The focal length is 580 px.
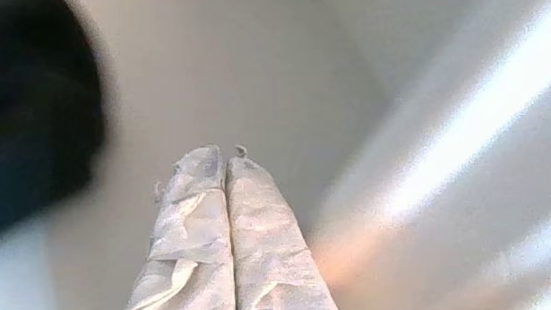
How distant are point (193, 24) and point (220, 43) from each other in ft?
0.12

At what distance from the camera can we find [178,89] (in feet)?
1.82

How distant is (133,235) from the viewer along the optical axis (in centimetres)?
41.3

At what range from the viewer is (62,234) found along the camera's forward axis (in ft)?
1.27

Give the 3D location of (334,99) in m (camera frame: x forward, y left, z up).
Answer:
(0.649, -0.059, 0.057)

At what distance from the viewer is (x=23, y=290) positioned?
34.6cm

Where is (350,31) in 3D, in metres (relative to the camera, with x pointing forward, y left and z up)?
(0.761, -0.088, 0.150)

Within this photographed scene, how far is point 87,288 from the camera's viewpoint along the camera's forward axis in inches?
14.46

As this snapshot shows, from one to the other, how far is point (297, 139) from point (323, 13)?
262 mm

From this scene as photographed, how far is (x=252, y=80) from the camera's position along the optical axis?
61.4cm

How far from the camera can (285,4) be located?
29.72 inches

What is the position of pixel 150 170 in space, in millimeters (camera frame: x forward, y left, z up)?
(463, 100, -13)

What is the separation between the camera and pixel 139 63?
1.834ft

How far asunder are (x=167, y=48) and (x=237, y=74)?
7.7cm

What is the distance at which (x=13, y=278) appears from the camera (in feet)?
1.14
